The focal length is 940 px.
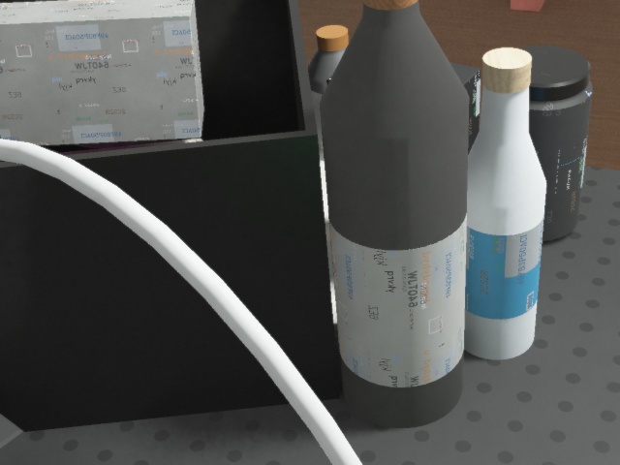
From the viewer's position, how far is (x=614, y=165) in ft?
8.310

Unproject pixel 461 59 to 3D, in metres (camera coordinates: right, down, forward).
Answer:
(0.504, -0.575, 3.123)

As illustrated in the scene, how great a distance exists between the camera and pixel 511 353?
69.7 centimetres

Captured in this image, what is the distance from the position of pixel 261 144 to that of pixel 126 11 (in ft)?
0.795

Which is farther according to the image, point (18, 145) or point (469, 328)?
point (469, 328)

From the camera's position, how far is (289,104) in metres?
0.980

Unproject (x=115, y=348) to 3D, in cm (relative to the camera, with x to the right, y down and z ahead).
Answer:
(-13.2, 7.9, 63.8)

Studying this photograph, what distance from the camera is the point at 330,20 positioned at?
11.380 ft

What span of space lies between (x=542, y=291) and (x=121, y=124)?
0.365 meters

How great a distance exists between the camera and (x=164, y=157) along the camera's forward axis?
554mm

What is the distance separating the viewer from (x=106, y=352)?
2.098 ft

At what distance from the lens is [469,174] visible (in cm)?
63.0

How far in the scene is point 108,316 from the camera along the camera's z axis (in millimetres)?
621

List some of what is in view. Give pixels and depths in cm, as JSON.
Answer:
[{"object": "bottle", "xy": [503, 214], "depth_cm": 62.3}]

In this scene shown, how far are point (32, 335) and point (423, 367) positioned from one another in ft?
0.858

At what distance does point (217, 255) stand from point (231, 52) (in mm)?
395

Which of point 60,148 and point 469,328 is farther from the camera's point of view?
point 60,148

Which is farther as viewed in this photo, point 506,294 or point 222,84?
point 222,84
